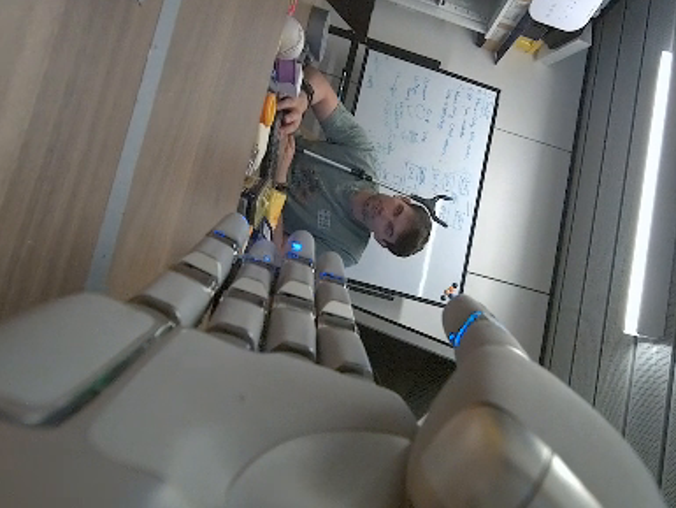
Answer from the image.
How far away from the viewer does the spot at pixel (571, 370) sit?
I'd say 202 centimetres.
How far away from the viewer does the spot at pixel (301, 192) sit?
I'd say 142 centimetres.
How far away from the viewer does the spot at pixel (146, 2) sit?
I'd say 21 centimetres.
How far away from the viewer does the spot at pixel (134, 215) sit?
I'd say 25 centimetres.
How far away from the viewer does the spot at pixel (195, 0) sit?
I'd say 27 centimetres.
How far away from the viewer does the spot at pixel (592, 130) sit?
I'd say 227 centimetres.
